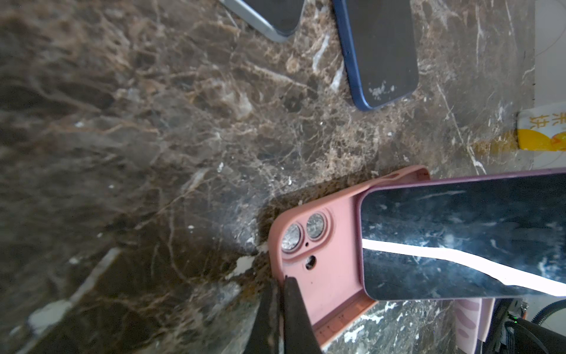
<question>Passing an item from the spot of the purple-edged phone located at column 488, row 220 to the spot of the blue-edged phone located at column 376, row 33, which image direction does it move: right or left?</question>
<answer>left</answer>
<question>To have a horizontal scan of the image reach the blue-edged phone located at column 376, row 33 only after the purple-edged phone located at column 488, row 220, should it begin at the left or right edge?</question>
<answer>right</answer>
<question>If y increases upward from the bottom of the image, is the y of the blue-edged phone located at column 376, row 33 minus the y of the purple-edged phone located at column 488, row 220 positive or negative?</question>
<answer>positive</answer>
